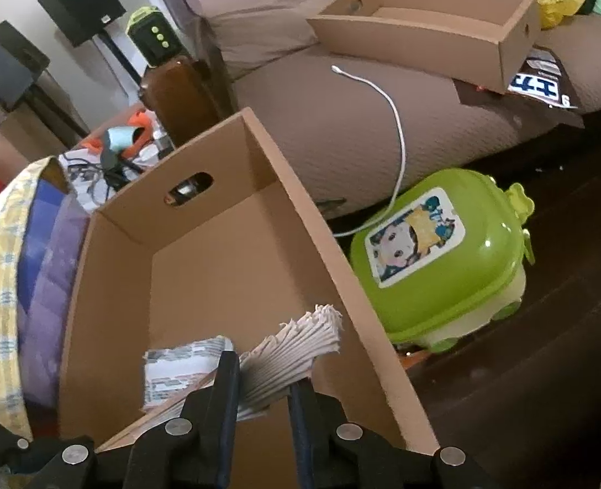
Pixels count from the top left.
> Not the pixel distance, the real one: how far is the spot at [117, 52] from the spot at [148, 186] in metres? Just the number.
0.726
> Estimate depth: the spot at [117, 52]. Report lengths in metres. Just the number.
0.783
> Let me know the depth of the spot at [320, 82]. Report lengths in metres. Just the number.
0.533
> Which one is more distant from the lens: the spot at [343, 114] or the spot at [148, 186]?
spot at [343, 114]
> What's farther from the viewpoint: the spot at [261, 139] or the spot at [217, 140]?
spot at [217, 140]
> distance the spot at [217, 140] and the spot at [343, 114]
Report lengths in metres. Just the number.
0.187
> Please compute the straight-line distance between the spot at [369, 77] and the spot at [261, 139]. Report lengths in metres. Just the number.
0.295
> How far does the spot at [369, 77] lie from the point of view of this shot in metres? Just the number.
0.492
